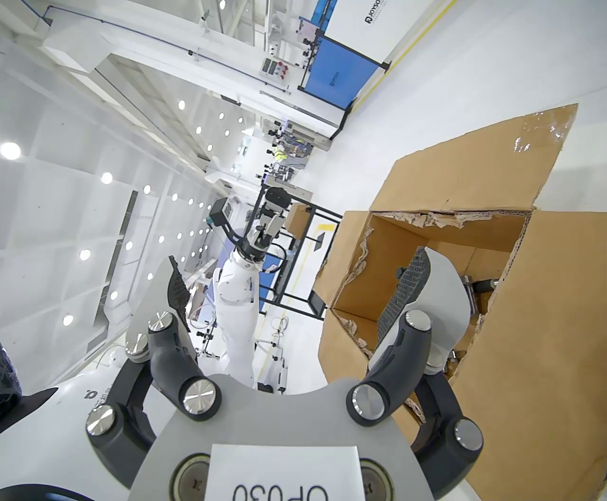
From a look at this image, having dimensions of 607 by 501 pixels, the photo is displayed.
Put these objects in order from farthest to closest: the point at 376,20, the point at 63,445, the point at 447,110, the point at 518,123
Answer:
the point at 376,20 > the point at 447,110 > the point at 63,445 > the point at 518,123

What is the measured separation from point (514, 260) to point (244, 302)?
0.514 meters

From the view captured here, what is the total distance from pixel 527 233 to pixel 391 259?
0.325 m

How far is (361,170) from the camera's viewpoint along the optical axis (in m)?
2.916

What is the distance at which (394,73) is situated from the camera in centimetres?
280.4

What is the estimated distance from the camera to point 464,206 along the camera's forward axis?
0.822 ft

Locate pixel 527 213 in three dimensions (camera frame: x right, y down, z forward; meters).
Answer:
(0.213, -0.027, 0.185)

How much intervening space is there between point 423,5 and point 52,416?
148.86 inches

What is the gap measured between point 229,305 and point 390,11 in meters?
3.514

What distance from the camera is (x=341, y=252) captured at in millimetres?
548

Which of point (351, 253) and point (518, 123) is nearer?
point (518, 123)

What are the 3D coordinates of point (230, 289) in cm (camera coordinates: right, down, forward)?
(-14.3, 11.0, 54.5)

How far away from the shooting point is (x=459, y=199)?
261 mm

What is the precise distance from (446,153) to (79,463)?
27.17 inches

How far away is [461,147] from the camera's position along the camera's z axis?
0.287 metres

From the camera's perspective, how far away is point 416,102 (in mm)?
2080

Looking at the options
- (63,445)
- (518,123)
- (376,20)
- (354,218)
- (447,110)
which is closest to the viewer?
(518,123)

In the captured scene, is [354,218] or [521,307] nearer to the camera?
[521,307]

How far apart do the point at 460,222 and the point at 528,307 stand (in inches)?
5.70

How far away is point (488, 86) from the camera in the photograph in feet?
4.138

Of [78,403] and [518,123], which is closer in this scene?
[518,123]

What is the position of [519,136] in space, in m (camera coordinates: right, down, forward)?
(0.240, -0.111, 0.212)

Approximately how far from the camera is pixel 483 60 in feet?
4.389
